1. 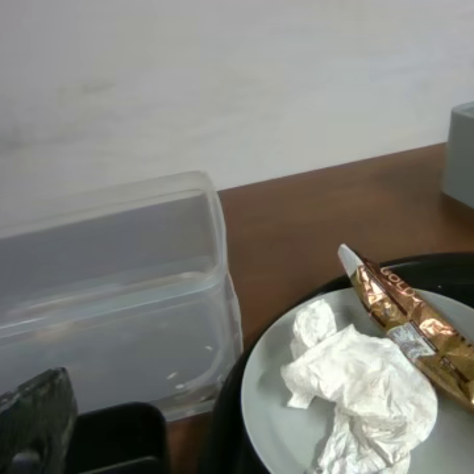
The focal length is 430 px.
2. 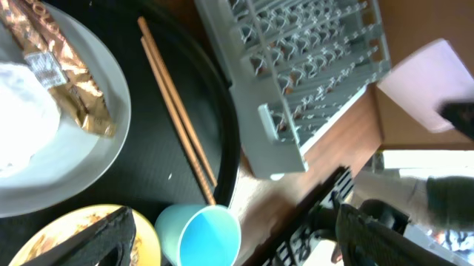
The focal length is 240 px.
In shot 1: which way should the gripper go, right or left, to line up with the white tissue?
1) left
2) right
2

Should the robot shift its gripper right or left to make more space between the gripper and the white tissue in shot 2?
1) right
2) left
1

